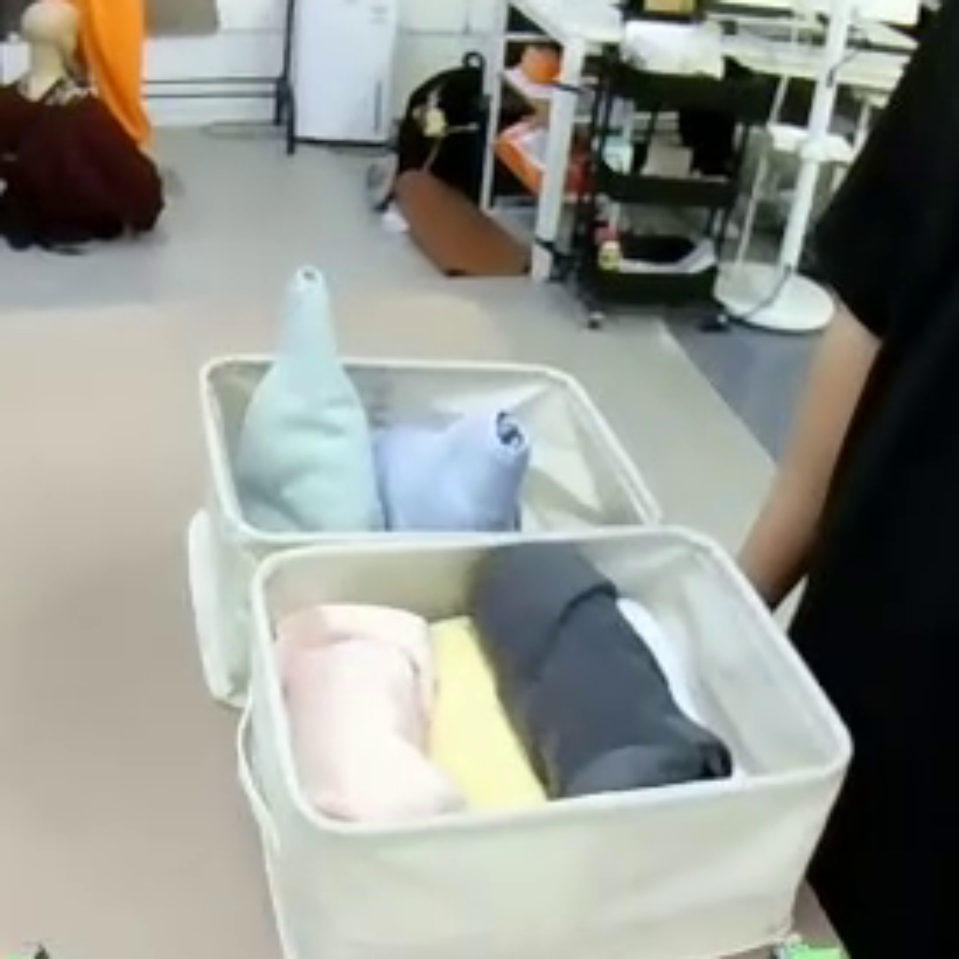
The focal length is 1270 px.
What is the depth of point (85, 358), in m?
1.141
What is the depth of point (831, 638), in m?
0.746
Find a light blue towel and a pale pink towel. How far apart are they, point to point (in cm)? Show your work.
Light blue towel: pixel (306, 477), depth ≈ 82.6 cm
Pale pink towel: pixel (351, 663), depth ≈ 70.1 cm
Gap in the image plane ≈ 12.1 cm
Depth gap = 82.6 - 70.1 = 12.5 cm
Straight-line distance = sqrt(gap in the image plane^2 + depth gap^2) = sqrt(12.1^2 + 12.5^2) = 17.4 cm
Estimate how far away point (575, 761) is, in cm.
61.1
